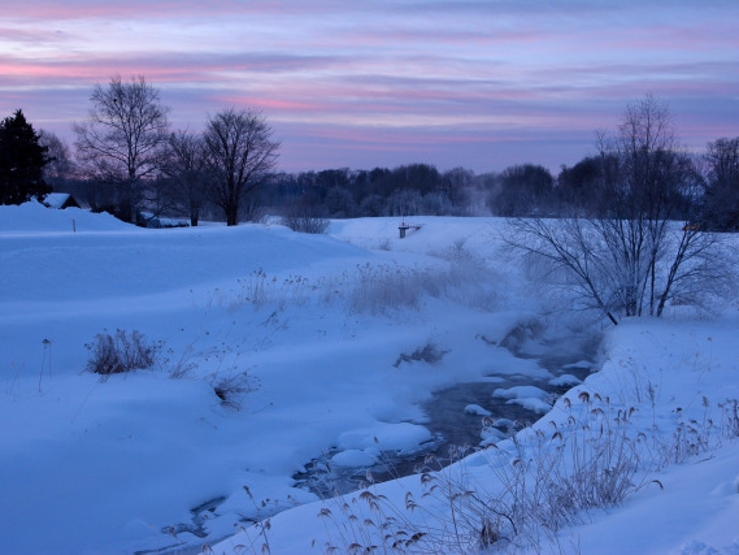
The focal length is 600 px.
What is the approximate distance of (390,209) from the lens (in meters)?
78.5

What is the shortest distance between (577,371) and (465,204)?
6478 cm

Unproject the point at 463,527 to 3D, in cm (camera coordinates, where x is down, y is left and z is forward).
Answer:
(189, -71, 453)

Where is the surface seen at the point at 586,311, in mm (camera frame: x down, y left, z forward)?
(1085, -6978, 19217)

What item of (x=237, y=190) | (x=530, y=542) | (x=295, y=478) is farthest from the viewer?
(x=237, y=190)

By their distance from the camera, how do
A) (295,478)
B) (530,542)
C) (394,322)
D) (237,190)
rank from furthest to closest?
(237,190)
(394,322)
(295,478)
(530,542)

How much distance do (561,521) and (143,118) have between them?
48.5 m

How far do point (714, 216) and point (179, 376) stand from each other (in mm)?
15422

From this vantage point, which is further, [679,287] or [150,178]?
[150,178]

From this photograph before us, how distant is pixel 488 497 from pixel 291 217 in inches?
1597

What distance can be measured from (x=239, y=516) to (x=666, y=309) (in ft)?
52.5

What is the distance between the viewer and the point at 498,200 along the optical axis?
7082 centimetres

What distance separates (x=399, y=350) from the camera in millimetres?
14685

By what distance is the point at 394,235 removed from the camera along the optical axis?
2113 inches

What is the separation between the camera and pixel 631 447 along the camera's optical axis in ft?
19.3

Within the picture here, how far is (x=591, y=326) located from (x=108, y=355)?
1440 centimetres

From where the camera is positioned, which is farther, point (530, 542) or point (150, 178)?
point (150, 178)

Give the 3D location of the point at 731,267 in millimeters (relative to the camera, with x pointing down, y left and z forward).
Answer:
(-298, -10366, 17020)

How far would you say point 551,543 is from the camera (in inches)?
146

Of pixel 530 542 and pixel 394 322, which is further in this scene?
pixel 394 322

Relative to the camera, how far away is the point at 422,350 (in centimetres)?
1518

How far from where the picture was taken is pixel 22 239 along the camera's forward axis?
1696 centimetres

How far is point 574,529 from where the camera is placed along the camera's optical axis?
399 centimetres
